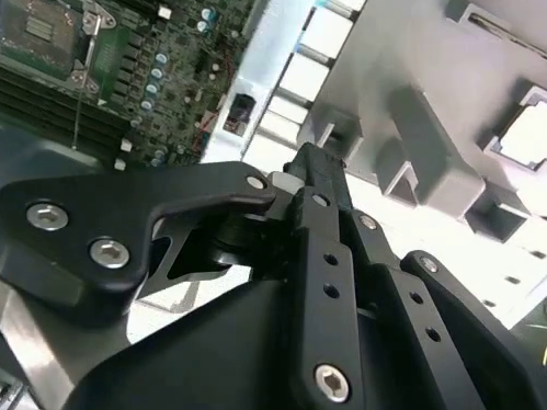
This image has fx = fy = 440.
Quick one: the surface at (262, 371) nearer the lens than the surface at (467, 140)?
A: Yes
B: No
A
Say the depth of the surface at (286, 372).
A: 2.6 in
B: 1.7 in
A
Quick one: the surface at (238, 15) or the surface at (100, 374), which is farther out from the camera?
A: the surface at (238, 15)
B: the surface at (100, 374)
A
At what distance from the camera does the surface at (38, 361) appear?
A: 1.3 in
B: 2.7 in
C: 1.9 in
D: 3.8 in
B
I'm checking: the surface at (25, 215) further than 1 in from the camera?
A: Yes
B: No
A
